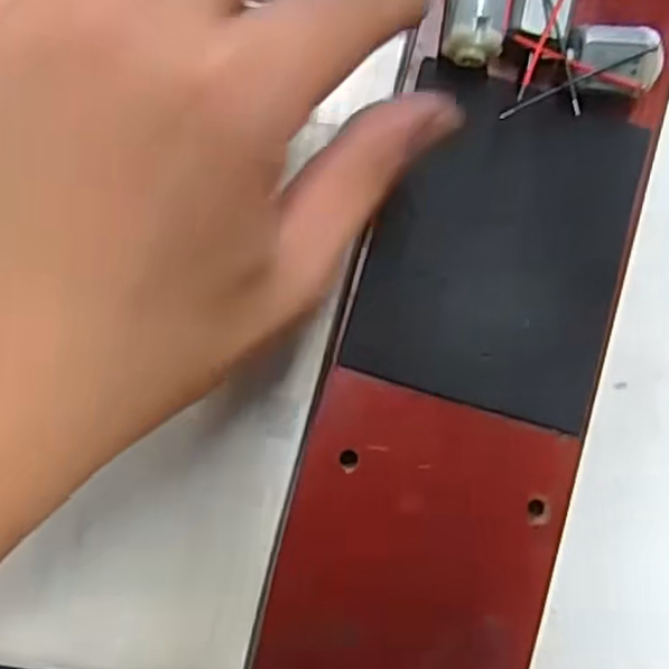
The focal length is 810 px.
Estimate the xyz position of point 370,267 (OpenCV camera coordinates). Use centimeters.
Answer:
(1.1, -2.0, 24.7)

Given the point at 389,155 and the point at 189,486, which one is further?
the point at 189,486

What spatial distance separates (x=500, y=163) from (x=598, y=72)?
0.04 m

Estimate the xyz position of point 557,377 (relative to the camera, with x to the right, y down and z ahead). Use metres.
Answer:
(0.069, 0.013, 0.250)

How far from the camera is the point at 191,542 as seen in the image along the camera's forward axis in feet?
0.85

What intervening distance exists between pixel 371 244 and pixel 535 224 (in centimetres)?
5.1

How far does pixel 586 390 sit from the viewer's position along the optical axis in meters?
0.25

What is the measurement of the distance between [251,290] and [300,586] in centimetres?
10.7

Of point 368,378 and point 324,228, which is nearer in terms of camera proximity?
point 324,228

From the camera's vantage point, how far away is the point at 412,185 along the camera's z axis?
0.814ft

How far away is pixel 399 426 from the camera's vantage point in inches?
9.62

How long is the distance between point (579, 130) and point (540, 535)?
12.5 centimetres

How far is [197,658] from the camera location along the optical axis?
0.831 feet

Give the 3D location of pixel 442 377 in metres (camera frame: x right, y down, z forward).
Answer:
(0.033, 0.013, 0.248)

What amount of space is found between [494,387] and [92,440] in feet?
0.42

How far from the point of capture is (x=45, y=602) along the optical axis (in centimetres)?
25.3

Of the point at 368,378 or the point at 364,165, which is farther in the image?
the point at 368,378

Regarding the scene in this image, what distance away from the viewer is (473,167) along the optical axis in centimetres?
25.0

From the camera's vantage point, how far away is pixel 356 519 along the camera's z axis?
0.791ft

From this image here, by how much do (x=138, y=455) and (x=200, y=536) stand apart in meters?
0.03

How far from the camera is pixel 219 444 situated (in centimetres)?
26.3
